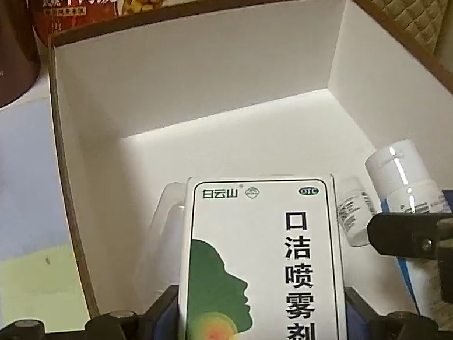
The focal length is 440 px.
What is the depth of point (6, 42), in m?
0.35
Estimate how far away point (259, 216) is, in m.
0.14
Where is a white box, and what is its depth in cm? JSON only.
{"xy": [216, 76], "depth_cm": 34.9}
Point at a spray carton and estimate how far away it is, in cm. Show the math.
Pixel: (266, 292)
Edges: (179, 298), (343, 294)
Apparent size = sqrt((343 - 179)**2 + (298 - 294)**2) = 164 px
Physical size ~ 5.1 cm
Depth = focal length * physical size / apparent size = 440 * 5.1 / 164 = 13.7 cm
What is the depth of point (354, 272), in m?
0.30
